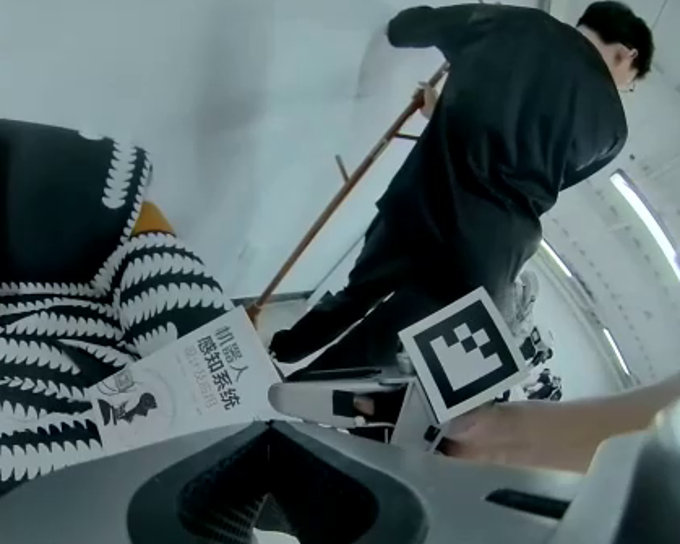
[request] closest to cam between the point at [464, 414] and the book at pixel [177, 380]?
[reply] the point at [464, 414]
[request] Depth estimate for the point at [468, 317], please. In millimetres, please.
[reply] around 159 millimetres
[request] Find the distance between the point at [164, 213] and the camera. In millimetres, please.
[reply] around 522 millimetres
